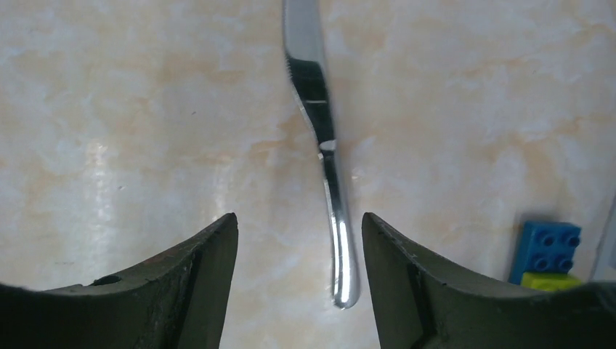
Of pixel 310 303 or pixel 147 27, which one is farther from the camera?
pixel 310 303

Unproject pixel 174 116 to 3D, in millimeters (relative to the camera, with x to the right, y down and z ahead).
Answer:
(-84, -38, 197)

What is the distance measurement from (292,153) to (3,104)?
0.183 meters

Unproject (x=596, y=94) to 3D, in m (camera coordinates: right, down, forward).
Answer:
(0.183, -0.052, 0.198)

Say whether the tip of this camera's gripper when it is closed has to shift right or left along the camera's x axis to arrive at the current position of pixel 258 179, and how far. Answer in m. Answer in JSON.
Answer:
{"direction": "left", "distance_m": 0.029}

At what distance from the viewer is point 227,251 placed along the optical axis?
0.125 m

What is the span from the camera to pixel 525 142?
0.665 feet

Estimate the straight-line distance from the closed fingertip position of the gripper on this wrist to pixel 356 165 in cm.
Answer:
7.1

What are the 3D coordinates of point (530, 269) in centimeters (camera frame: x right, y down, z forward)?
(14.5, 6.1, 20.3)

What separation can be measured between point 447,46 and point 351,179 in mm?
101

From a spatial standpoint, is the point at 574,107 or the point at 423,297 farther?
the point at 574,107

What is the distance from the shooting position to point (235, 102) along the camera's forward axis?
0.196m

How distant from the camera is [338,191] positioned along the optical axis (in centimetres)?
20.6

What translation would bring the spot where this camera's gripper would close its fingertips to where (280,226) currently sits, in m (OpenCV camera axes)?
(-0.014, 0.013, 0.062)

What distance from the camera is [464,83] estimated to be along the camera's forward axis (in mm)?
196

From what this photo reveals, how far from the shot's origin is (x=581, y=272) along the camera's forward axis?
219mm

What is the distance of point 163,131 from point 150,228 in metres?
0.066

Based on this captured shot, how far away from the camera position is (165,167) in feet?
0.665

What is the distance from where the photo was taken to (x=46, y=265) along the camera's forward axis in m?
0.214

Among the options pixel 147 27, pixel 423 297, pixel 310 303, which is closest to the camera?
pixel 423 297

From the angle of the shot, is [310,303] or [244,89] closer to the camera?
[244,89]

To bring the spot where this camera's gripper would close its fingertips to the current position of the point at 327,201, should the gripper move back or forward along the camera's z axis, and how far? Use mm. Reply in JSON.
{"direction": "forward", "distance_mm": 59}

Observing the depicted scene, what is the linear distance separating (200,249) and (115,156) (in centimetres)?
14.2

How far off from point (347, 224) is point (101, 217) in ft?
0.540

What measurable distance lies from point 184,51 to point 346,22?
3.95 inches

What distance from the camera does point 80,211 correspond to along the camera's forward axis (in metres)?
0.207

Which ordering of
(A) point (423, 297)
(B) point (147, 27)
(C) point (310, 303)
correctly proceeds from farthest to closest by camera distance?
(C) point (310, 303) > (B) point (147, 27) > (A) point (423, 297)
